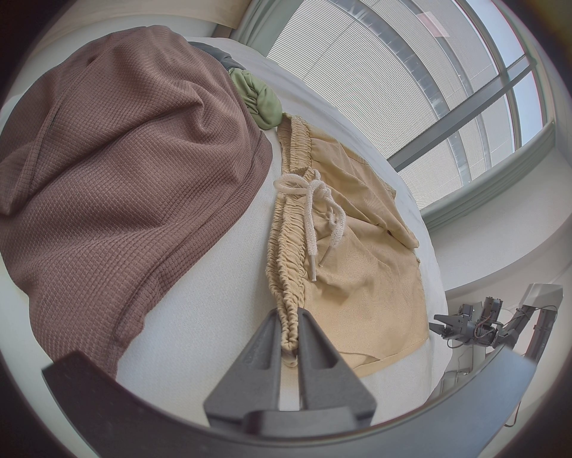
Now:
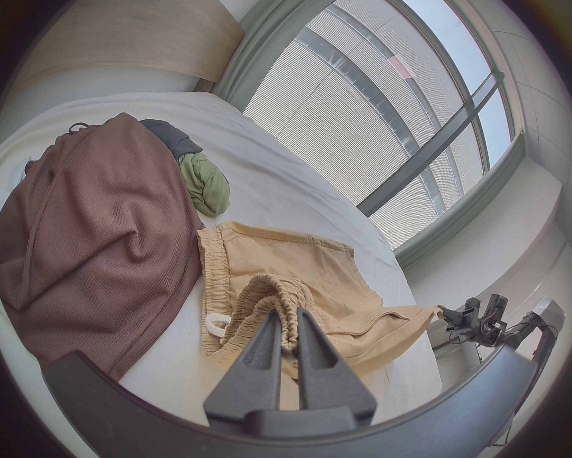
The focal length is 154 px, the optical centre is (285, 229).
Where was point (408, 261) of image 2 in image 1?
[429, 225]
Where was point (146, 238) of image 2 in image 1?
[213, 117]
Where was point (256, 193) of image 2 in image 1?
hidden
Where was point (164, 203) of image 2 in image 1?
[224, 97]
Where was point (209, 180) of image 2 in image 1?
[263, 91]
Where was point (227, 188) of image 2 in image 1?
[280, 102]
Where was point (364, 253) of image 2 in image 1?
[399, 201]
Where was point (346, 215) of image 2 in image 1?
[380, 163]
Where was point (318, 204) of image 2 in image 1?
[356, 145]
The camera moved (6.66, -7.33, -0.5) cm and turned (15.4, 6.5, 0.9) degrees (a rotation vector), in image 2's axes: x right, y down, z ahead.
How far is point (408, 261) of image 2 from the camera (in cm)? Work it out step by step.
Match in image 1: (429, 225)
Lens distortion: too large to triangulate
Depth ≈ 157.5 cm
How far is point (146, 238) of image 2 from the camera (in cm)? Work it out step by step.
Match in image 1: (213, 117)
Lens distortion: too large to triangulate
Depth ≈ 12.5 cm
